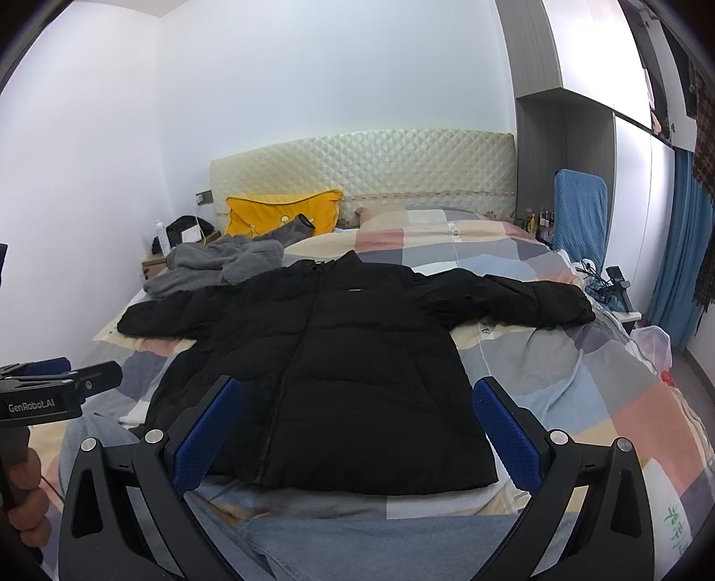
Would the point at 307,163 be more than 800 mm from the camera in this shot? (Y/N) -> Y
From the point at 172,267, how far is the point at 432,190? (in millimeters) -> Around 1291 mm
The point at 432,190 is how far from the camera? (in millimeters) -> Around 1308 mm
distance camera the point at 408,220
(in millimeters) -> Around 1147 mm
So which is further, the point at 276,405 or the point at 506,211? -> The point at 506,211
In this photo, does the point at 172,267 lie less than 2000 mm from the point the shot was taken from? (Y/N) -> Y
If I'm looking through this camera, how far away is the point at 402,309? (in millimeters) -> Around 581 mm
